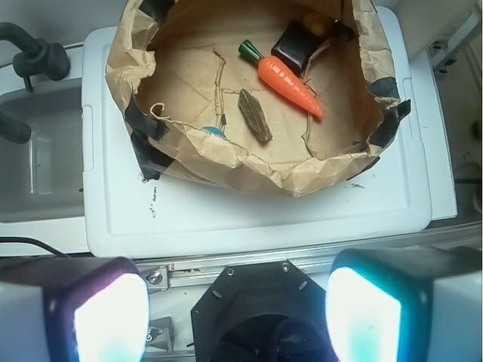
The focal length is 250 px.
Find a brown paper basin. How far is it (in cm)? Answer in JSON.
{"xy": [227, 154], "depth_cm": 18.9}
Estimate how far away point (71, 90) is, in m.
0.328
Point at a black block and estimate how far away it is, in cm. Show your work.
Pixel: (296, 46)
Endpoints: (280, 36), (310, 56)
Size in the image = √((310 - 280)² + (56 - 36)²) = 36 px
Real size ≈ 4.2 cm
Depth = focal length · real size / size in the image = 250 · 4.2 / 36 = 29.2 cm
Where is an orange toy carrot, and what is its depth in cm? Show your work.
Pixel: (291, 84)
Endpoints: (243, 42), (319, 118)
Size in the image = √((319 - 243)² + (118 - 42)²) = 107 px
Real size ≈ 12.8 cm
Depth = focal length · real size / size in the image = 250 · 12.8 / 107 = 29.9 cm
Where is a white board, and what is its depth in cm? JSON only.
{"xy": [249, 211], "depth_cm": 29.2}
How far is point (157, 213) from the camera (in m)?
0.298
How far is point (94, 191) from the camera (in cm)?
30.4
